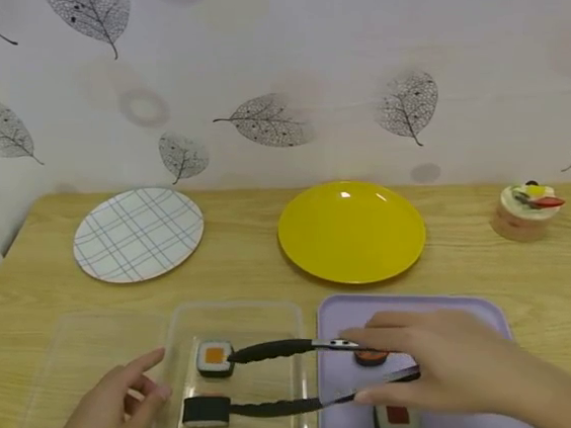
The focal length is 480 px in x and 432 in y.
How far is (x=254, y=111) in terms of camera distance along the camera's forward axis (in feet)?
2.152

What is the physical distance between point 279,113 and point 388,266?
26.9cm

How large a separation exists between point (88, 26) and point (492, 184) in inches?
24.11

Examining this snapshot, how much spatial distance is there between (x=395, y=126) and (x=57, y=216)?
551 mm

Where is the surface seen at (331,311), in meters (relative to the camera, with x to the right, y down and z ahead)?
(0.056, 0.133, 0.605)

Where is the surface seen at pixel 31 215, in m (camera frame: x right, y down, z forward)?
(-0.418, 0.003, 0.753)

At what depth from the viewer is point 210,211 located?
0.729 m

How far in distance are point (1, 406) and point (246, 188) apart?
45.9 cm

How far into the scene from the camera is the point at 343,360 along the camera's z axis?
57.4 centimetres

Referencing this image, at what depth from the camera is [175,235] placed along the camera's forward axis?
70.9cm

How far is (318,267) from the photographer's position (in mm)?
635

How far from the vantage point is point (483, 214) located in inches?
28.11

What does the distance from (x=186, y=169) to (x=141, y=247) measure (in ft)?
0.497

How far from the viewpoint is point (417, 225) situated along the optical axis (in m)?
0.664

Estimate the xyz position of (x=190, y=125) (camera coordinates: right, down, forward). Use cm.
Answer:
(-13.6, -14.0, 67.3)

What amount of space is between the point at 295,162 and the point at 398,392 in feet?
1.307

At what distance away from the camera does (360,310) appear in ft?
1.975

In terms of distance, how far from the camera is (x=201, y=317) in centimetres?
62.1
